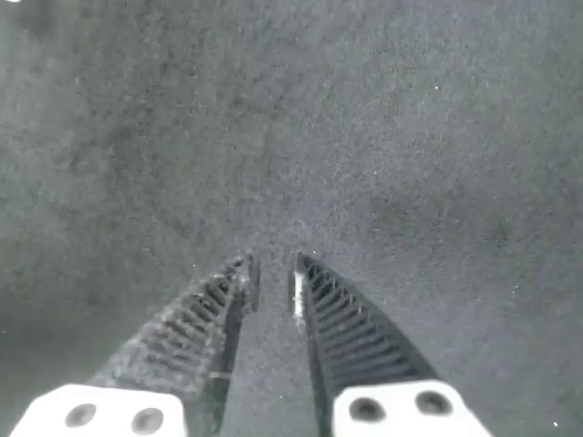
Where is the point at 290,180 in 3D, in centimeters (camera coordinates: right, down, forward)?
(0.2, -1.4, 18.4)

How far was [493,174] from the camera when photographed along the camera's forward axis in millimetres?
184

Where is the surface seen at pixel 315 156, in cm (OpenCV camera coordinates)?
(1.3, -2.5, 18.1)

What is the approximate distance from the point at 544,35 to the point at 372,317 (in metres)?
0.15

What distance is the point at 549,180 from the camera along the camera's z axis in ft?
0.61

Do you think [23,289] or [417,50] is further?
[23,289]

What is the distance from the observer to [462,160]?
183 millimetres

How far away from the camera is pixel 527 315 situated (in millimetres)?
199

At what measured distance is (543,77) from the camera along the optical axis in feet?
0.57

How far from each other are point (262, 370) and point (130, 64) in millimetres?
152

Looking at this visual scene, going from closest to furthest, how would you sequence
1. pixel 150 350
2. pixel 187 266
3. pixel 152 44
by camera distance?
1. pixel 150 350
2. pixel 152 44
3. pixel 187 266

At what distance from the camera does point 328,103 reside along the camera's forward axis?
17.7cm

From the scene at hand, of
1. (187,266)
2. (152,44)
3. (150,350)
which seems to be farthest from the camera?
(187,266)

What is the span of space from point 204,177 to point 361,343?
0.372ft

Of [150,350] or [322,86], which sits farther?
[322,86]

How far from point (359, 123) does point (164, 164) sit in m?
0.09

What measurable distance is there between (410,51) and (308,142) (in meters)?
0.06

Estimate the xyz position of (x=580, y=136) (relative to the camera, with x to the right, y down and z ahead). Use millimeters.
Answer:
(128, -33, 181)

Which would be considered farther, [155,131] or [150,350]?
[155,131]

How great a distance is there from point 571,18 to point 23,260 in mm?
261

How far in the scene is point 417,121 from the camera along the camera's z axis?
17.9cm

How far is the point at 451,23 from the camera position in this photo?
17.1cm

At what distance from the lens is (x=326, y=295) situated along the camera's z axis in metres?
0.11
